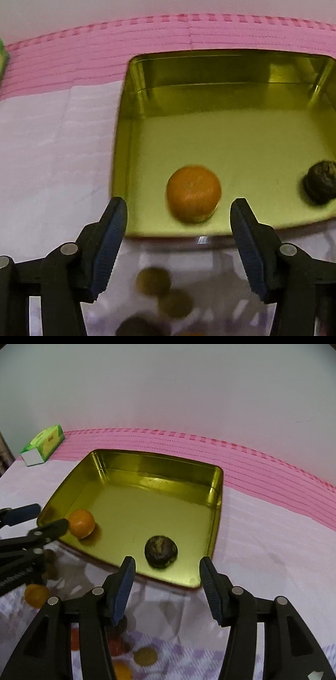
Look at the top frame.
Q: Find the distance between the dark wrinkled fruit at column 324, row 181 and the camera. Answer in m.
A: ~0.175 meters
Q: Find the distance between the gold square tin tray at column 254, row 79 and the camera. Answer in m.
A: ~0.262 meters
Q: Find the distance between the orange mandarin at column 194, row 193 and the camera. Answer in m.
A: ~0.169 meters
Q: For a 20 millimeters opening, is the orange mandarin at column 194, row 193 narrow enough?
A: no
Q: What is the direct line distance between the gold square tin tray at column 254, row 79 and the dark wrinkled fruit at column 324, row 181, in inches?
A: ~5.6 inches
